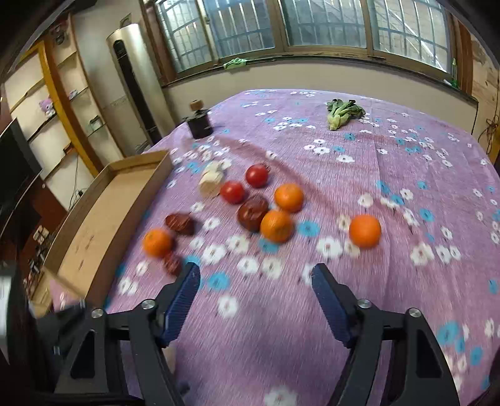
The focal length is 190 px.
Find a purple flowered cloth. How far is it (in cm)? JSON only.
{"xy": [256, 341], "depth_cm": 13.4}
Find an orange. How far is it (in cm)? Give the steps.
Position in the image: (277, 224)
Edges: (262, 218), (292, 233)
Apparent size = √((292 − 262)² + (233 − 218)²) = 34 px
True size ≈ 3.2 cm
Distance = focal length × true size / apparent size = 190 × 3.2 / 34 = 17.9 cm
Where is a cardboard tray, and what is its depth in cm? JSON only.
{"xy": [91, 243], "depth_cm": 24.3}
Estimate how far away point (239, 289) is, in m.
0.169
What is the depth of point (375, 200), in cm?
19.3
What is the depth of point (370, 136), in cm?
29.6
